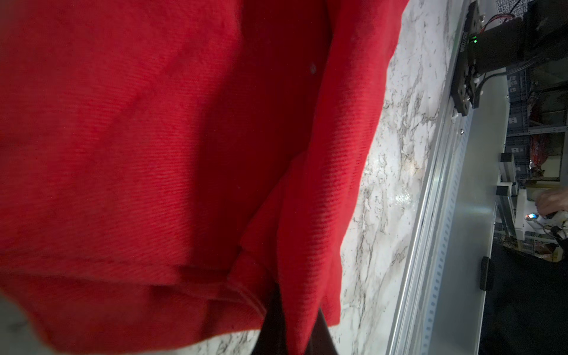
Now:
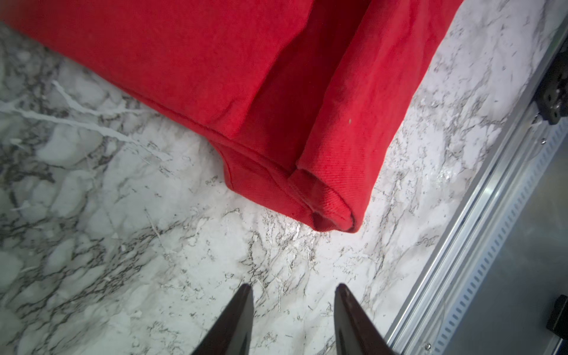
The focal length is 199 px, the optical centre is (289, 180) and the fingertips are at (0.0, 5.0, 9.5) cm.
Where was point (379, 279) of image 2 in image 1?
[364, 325]
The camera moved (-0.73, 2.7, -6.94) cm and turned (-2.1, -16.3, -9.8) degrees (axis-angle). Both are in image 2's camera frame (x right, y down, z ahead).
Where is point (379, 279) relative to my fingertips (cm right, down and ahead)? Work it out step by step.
In image 1: (364, 325)
Lens distortion: small
Corrected for the turn = (364, 325) rotated by (2.1, 16.3, 9.8) degrees = (404, 351)
Parallax in y = 351 - 279 = 72 px
Pixels from centre = 351 - 180 = 171 px
Depth = (focal length * move down - pixels from centre * move ahead) / parallax = (199 * 2.7 - 171 * (-6.94)) / 72 = (537.3 - (-1186.74)) / 72 = 1724.04 / 72 = 23.9 cm
Right of the camera: about 10.8 cm
Down from the camera: about 11.2 cm
Offset = (right, down, depth) - fingertips = (10.8, 11.2, 23.9) - (0.0, 5.0, 9.5) = (10.8, 6.2, 14.4) cm
Between the fingers? no
